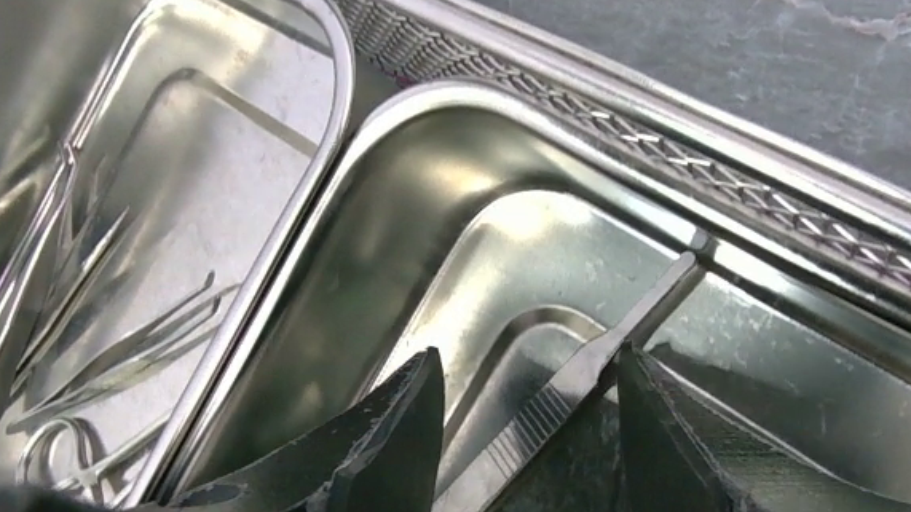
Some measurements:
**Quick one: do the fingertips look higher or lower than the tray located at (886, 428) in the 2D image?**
higher

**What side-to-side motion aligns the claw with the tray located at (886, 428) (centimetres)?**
7.0 to the right

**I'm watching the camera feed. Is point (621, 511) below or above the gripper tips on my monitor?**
below

